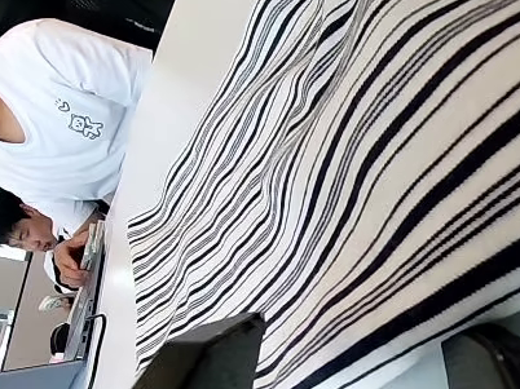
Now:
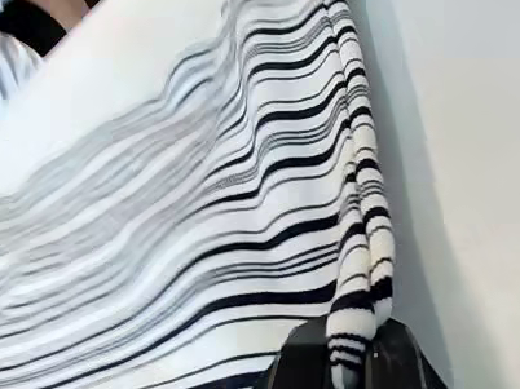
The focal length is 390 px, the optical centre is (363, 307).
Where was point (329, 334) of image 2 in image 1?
moved
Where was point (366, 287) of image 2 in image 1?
moved
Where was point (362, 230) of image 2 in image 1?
moved
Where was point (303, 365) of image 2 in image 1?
on the gripper
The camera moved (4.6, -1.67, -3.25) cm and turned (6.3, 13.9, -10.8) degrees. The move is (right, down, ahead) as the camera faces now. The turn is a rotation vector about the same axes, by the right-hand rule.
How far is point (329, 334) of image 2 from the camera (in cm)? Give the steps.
Same point in image 1: it moved, so can't triangulate
Depth ~ 7.5 cm
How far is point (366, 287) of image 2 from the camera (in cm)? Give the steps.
Same point in image 1: it moved, so can't triangulate
Depth ~ 8.2 cm
